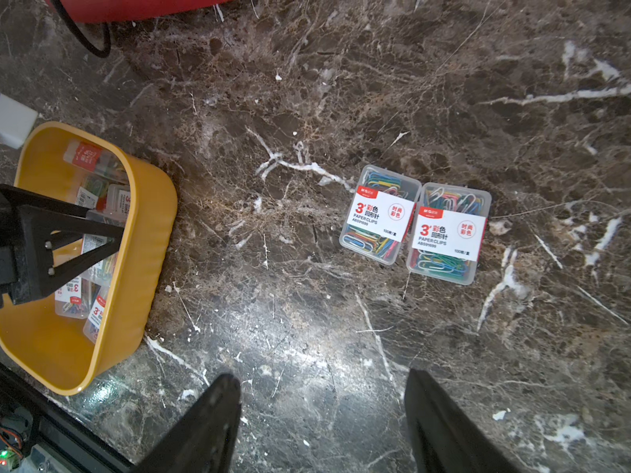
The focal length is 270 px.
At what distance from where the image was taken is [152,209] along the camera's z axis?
0.263m

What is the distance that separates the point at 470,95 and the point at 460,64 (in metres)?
0.027

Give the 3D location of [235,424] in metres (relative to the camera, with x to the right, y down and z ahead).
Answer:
(-0.030, 0.066, 0.101)

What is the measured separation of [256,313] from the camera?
284 millimetres

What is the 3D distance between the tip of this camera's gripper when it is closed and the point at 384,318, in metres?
0.163

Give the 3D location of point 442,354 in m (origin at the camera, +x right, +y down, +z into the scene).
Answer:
(0.113, 0.097, 0.231)

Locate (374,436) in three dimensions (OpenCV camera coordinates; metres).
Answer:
(0.057, 0.178, 0.251)

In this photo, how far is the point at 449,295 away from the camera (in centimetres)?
22.9

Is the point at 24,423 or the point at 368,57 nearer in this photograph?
the point at 368,57

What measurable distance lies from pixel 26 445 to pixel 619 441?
0.673 m

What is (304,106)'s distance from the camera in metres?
0.263

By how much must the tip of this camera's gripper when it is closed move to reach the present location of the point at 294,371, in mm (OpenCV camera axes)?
(-25, 79, 178)

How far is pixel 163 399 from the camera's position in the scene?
0.323 meters

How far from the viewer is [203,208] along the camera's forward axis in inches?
11.79

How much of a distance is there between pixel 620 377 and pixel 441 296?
5.34 inches

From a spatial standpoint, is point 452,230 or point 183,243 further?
point 183,243

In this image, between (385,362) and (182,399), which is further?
(182,399)

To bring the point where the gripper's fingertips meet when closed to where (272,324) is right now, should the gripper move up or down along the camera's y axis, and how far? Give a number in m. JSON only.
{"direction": "down", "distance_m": 0.036}

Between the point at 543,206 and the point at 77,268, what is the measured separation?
391 mm

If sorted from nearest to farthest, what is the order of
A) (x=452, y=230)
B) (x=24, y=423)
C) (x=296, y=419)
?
(x=452, y=230)
(x=296, y=419)
(x=24, y=423)

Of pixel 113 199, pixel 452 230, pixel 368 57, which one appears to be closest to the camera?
pixel 452 230

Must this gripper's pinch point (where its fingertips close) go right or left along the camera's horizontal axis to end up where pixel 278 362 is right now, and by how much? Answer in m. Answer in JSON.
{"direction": "left", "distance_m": 0.041}

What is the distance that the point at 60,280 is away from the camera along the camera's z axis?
223 millimetres

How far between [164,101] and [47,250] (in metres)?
0.189

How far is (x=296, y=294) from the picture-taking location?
27.0 centimetres

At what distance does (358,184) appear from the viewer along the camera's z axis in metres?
0.229

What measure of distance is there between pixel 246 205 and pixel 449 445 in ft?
0.840
